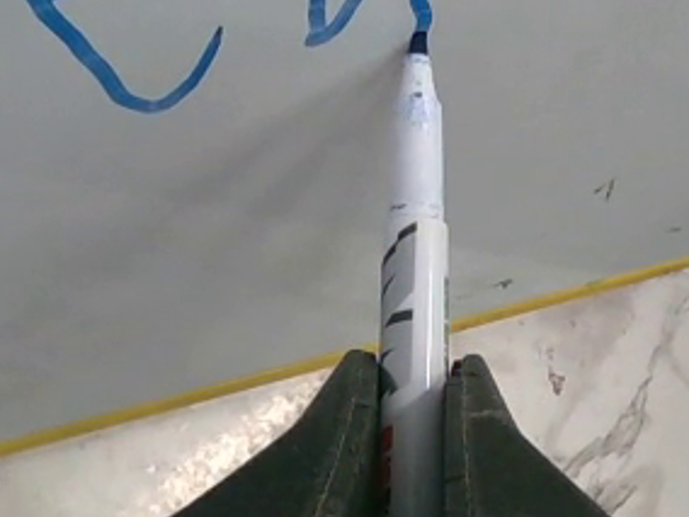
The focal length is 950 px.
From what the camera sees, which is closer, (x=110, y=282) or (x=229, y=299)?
(x=110, y=282)

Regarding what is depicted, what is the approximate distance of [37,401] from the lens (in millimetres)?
209

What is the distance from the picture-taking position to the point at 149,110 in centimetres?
14.7

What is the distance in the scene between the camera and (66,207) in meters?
0.160

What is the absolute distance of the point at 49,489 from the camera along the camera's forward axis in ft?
0.785

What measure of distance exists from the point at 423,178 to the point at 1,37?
60mm

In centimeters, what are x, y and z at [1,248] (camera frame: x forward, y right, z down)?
(16.2, -5.5, -0.2)

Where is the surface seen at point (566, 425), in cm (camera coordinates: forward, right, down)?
(32.6, 7.8, 5.9)

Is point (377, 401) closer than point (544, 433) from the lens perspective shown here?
Yes

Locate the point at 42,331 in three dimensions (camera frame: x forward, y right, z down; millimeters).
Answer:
(187, -56, 14)

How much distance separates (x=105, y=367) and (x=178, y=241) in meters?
0.044

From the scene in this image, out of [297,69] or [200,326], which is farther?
[200,326]

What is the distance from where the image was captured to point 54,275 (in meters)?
0.174

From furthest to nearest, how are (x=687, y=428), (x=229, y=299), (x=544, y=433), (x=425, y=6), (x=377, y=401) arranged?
1. (x=687, y=428)
2. (x=544, y=433)
3. (x=229, y=299)
4. (x=425, y=6)
5. (x=377, y=401)

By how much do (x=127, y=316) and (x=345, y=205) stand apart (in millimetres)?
49

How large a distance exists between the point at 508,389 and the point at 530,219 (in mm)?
112

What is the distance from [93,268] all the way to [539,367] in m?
0.189

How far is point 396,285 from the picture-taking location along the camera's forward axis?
13.6cm

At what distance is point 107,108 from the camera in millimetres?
145

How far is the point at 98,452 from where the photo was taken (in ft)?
0.808

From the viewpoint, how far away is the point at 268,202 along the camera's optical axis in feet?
0.581

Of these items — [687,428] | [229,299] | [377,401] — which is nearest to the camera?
[377,401]

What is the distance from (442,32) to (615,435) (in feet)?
0.739
